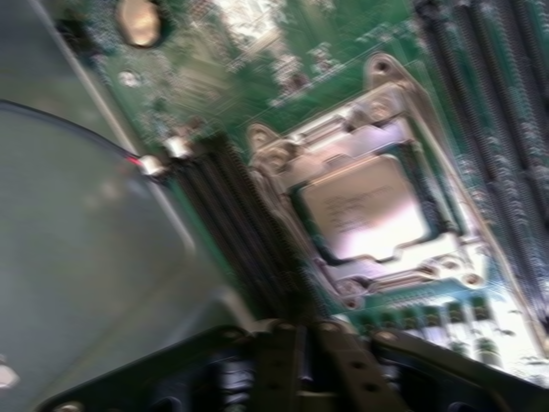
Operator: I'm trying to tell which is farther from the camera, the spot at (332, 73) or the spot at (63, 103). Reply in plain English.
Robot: The spot at (63, 103) is further.
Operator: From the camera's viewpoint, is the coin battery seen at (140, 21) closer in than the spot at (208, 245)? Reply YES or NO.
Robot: YES
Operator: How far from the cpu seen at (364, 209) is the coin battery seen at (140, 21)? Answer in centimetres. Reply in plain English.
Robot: Roughly 12.4 centimeters in a straight line.
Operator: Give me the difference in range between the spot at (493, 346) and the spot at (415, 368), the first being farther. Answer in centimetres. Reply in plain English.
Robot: The gap is 6.1 centimeters.
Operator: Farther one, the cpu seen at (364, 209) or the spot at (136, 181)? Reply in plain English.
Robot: The spot at (136, 181).
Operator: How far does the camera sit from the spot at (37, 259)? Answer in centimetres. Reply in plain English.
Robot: The depth is 12.3 centimeters.
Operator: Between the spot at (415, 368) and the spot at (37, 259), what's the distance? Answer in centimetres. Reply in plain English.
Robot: approx 13.3 centimeters
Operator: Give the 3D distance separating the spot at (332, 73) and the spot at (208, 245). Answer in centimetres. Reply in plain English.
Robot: Best guess: 11.3 centimeters.
